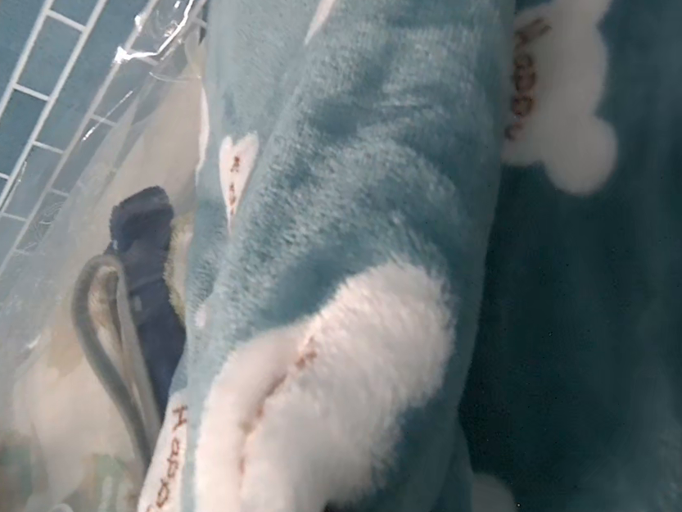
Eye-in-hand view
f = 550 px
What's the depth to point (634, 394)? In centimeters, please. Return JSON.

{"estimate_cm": 16.0}

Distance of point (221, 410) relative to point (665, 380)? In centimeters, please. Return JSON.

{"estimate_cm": 12.2}

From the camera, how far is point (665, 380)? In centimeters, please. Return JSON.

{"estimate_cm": 15.9}

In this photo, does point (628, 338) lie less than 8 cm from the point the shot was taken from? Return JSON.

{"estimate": false}

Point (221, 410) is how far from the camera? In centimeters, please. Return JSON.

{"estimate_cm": 9.2}

